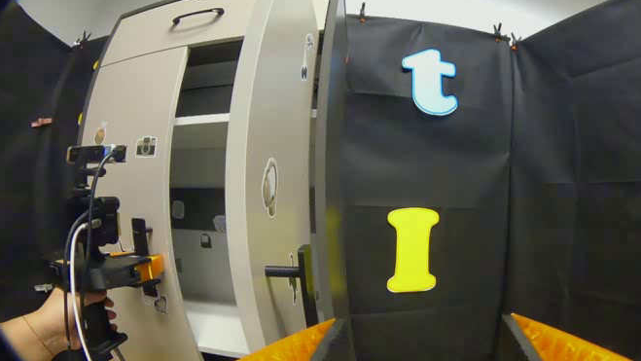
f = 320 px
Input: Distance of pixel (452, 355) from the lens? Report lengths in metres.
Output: About 0.923 metres
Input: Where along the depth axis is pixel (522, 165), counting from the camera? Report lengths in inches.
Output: About 37.5 inches
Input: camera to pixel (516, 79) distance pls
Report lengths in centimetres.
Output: About 101.6 centimetres
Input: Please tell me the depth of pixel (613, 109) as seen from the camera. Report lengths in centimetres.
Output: About 56.5 centimetres
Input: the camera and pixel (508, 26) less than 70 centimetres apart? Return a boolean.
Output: False
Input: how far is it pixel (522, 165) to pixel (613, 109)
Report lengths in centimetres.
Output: About 43.4 centimetres
